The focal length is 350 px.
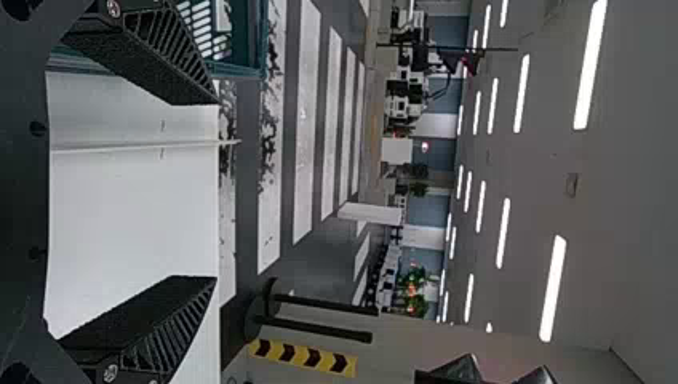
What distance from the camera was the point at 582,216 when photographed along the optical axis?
3.330m

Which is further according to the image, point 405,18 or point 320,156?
point 405,18

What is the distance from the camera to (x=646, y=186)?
2461 millimetres

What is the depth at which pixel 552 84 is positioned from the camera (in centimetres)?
447.2

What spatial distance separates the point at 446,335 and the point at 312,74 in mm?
2656

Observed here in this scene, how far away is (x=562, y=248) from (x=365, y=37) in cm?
439.5

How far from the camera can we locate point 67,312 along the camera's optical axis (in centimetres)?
36.9

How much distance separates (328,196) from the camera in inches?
175.44

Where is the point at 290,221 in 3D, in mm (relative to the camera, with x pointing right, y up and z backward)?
(-443, -283, -3152)

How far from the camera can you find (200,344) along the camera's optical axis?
0.612 m

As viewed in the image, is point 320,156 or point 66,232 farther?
point 320,156

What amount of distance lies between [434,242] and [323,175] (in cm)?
1042.1

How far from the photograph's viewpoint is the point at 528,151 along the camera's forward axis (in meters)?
5.164

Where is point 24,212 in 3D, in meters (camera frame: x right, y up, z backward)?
(-0.107, -0.007, -0.117)

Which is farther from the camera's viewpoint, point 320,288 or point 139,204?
point 320,288

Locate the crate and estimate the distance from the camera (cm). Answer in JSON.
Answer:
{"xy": [245, 68], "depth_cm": 37.5}

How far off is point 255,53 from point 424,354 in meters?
2.669

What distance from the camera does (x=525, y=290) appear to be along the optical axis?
4.704m
